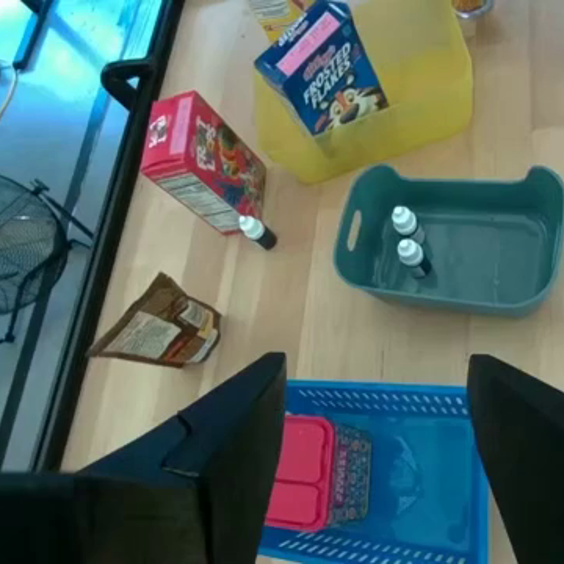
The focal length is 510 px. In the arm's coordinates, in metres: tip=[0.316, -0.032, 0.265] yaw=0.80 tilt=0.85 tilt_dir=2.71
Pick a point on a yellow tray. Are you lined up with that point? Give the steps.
Yellow tray: at (409, 30)
Where the gripper would land if lowered vertically: (489, 474)
Gap right in the image: about -0.018 m
Gap up in the image: about 0.387 m
Image right, in the arm's axes = (cos(yaw), sin(yaw)) = (cos(0.80), sin(0.80)) = (0.697, 0.717)
Image up, in the arm's axes = (-sin(yaw), cos(yaw)) = (-0.717, 0.697)
Move = gap right * image right + gap up * image up = -0.018 * (0.697, 0.717) + 0.387 * (-0.717, 0.697) = (-0.290, 0.257) m
Target = tip + move = (0.316, -0.032) + (-0.290, 0.257) = (0.026, 0.225) m
Length of the move = sqrt((-0.290)^2 + 0.257^2) = 0.387 m
Lined up (within 0.02 m)? 0.387 >= 0.02, so no
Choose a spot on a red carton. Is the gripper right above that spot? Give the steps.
Red carton: at (201, 163)
Where the gripper would land if lowered vertically: (489, 474)
Gap right in the image: about -0.187 m
Gap up in the image: about 0.235 m
Image right, in the arm's axes = (cos(yaw), sin(yaw)) = (cos(0.80), sin(0.80)) = (0.697, 0.717)
Image up, in the arm's axes = (-sin(yaw), cos(yaw)) = (-0.717, 0.697)
Move = gap right * image right + gap up * image up = -0.187 * (0.697, 0.717) + 0.235 * (-0.717, 0.697) = (-0.299, 0.030) m
Target = tip + move = (0.316, -0.032) + (-0.299, 0.030) = (0.017, -0.002) m
Length of the move = sqrt((-0.299)^2 + 0.030^2) = 0.301 m
Lined up (within 0.02 m)? 0.301 >= 0.02, so no
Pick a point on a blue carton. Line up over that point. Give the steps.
Blue carton: at (315, 68)
Where the gripper would land if lowered vertically: (489, 474)
Gap right in the image: about -0.080 m
Gap up in the image: about 0.283 m
Image right, in the arm's axes = (cos(yaw), sin(yaw)) = (cos(0.80), sin(0.80)) = (0.697, 0.717)
Image up, in the arm's axes = (-sin(yaw), cos(yaw)) = (-0.717, 0.697)
Move = gap right * image right + gap up * image up = -0.080 * (0.697, 0.717) + 0.283 * (-0.717, 0.697) = (-0.259, 0.140) m
Target = tip + move = (0.316, -0.032) + (-0.259, 0.140) = (0.057, 0.108) m
Length of the move = sqrt((-0.259)^2 + 0.140^2) = 0.294 m
Already lined up (within 0.02 m)? 0.294 >= 0.02, so no
